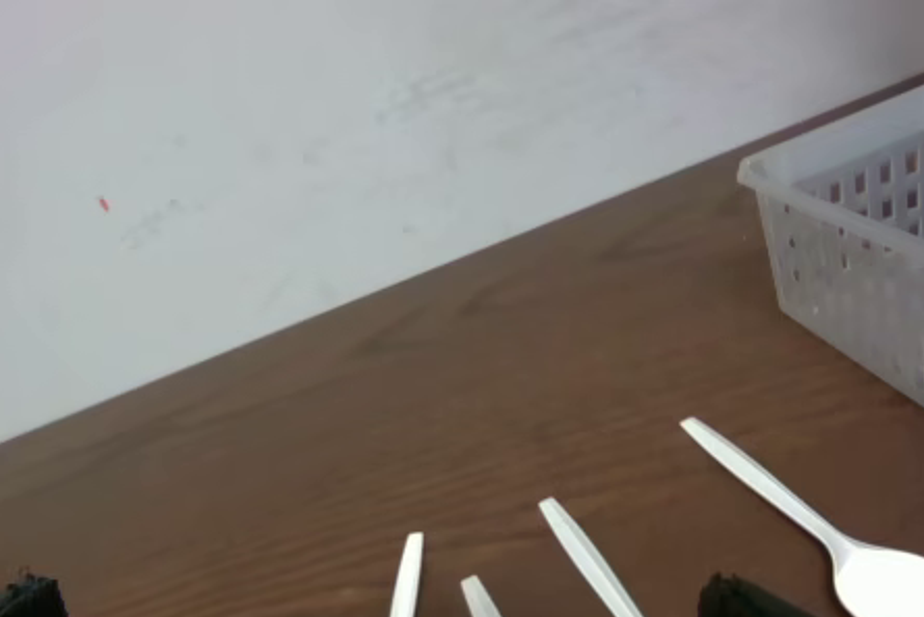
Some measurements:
**To head to the spoon seen at (916,603), should the white perforated basket seen at (893,190) move down or up in the image?**
down

**Sideways direction to move the gripper away from the white perforated basket seen at (893,190)?**
left

**What depth direction, closer to the camera or farther from it, takes the white perforated basket seen at (893,190) to the spoon seen at (916,603)?**
closer

**Should the robot shift its gripper right or left to close the space between the gripper and the spoon seen at (916,603)?**
right

